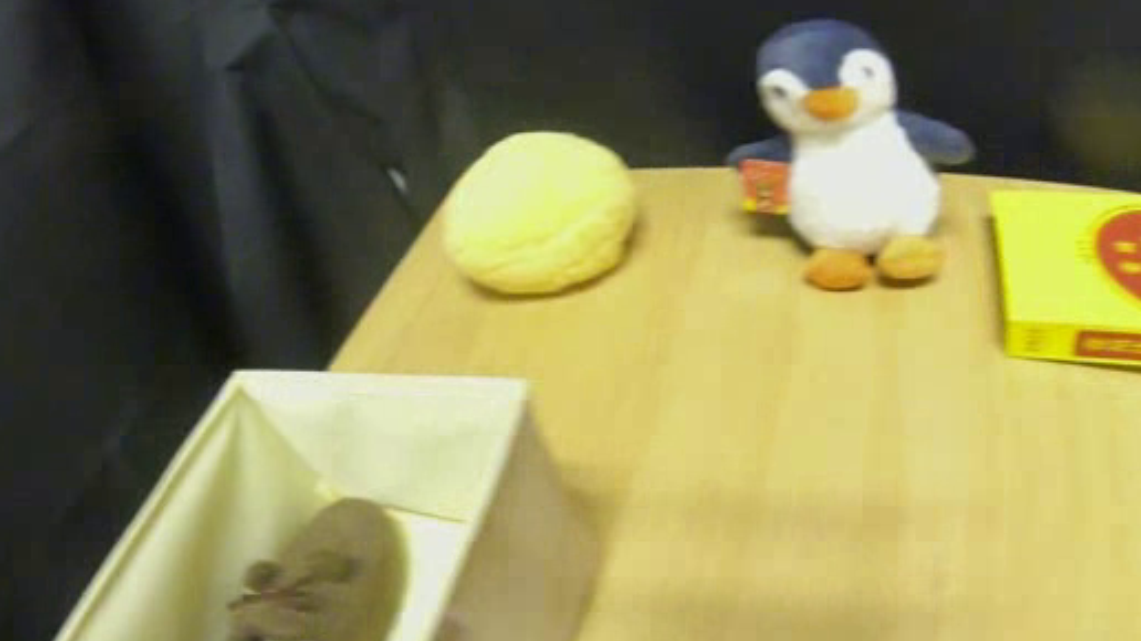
If arms enter from the left and right edges of the photo and the nearer arm always does the grasp, should the right arm take the plush penguin? Answer: yes
In a selfie-style mirrored version of this photo, is the plush penguin on the right side? Answer: no
